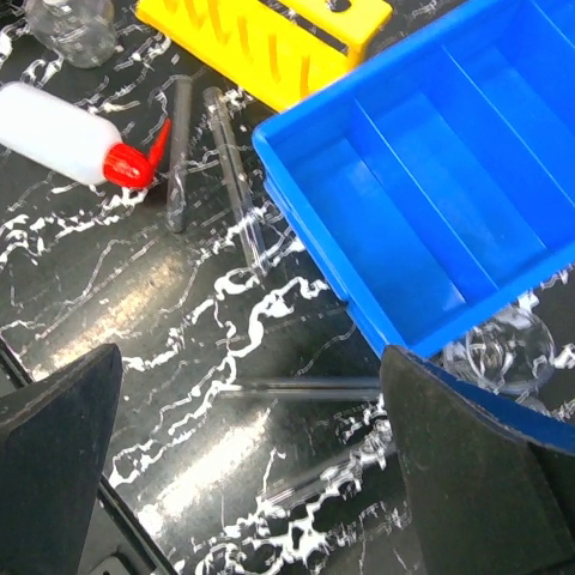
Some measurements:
hand lateral shift for the blue bin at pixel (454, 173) (inches; positive means right) ... 6.9
left or right from the jaws to the test tube at pixel (235, 179) ... left
forward reach from the jaw tips to the yellow holed tube rack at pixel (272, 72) (inches) ... 12.9
the bottle at pixel (32, 122) horizontal offset from tool tip (inches; positive means right) ... -7.3
the yellow holed tube rack left-right offset from the fingertips (inches; use signs: + is right) ... 0.7
